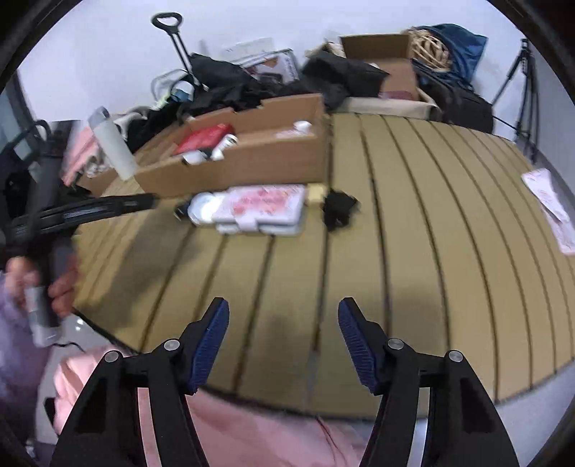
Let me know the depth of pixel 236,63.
approximately 773 millimeters
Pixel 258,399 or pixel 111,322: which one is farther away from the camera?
pixel 111,322
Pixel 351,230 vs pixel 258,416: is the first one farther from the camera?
yes
